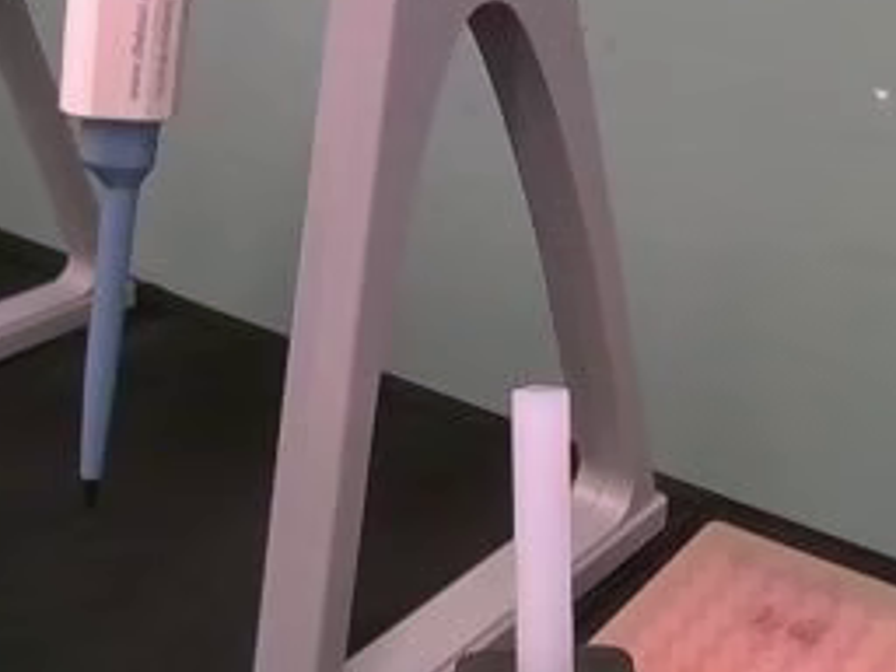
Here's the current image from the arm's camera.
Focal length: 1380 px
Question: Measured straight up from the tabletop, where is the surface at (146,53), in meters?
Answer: It's 0.178m up.

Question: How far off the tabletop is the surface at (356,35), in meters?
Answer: It's 0.189m up.

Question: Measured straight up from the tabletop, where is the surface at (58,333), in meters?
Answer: Its height is 0.000m.

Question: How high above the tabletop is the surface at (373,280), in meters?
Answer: Its height is 0.134m.

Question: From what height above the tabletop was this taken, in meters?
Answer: The camera is at 0.273m.

